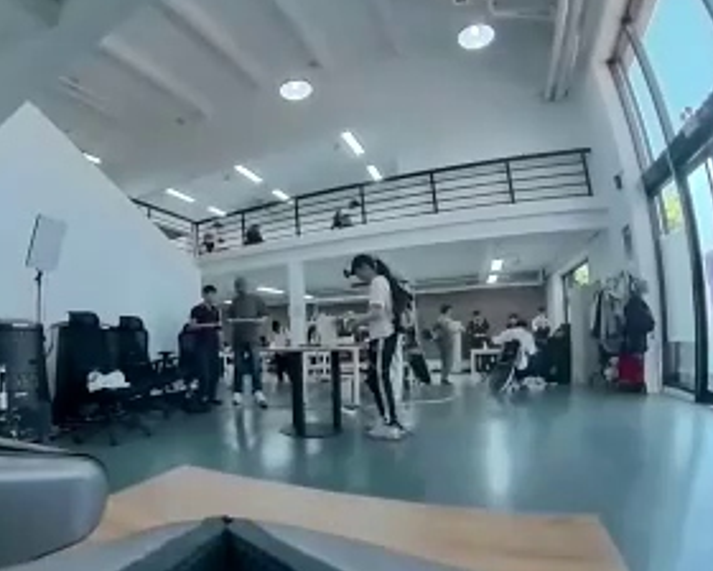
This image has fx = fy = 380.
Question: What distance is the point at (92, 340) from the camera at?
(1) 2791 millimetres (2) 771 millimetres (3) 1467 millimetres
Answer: 1

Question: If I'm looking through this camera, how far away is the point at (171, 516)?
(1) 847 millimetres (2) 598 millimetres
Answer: 2

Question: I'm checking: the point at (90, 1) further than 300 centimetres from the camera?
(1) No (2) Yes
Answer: 1

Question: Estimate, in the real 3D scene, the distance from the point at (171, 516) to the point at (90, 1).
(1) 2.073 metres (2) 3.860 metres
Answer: 1

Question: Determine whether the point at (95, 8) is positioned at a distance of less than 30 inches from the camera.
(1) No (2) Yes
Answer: 1

